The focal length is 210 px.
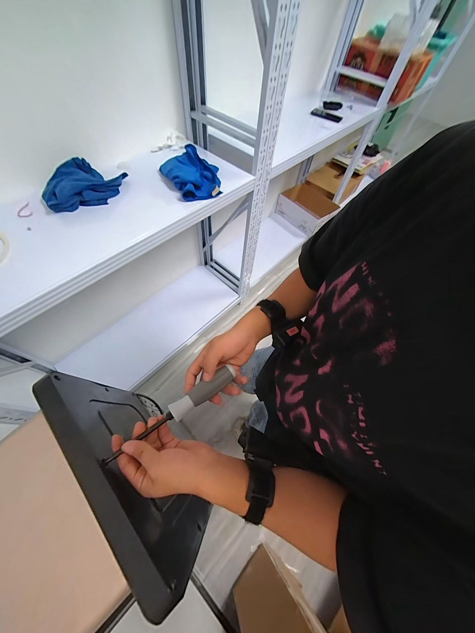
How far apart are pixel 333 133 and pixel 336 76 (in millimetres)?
656

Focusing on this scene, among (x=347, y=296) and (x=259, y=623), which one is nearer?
(x=347, y=296)

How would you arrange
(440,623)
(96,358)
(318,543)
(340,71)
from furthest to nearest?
(340,71) → (96,358) → (318,543) → (440,623)

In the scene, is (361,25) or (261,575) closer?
(261,575)

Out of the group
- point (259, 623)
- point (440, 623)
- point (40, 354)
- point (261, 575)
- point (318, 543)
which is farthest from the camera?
point (40, 354)

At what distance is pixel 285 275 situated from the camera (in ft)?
5.84

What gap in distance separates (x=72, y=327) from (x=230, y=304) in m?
0.91

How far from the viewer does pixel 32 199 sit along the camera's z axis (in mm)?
656

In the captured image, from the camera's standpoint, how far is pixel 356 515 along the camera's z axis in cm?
24.5

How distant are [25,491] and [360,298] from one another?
1.542ft

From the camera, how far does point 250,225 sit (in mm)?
1029

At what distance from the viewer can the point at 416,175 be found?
0.690 ft

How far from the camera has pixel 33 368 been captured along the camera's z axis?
3.457ft

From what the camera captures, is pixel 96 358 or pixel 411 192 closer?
pixel 411 192

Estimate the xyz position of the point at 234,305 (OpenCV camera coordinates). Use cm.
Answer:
(-2.2, -7.5, 151.9)

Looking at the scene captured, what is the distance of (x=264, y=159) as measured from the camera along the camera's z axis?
79.8cm

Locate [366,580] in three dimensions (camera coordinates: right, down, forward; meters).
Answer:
(0.124, 0.254, 0.206)

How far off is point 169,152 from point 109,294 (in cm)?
80.2

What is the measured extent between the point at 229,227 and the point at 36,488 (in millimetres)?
1338

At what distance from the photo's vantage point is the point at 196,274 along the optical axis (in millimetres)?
1507

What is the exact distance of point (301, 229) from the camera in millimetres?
1784

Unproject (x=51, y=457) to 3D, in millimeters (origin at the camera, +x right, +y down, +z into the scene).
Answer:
(-244, 185, 280)

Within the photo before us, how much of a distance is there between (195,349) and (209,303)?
1.075ft
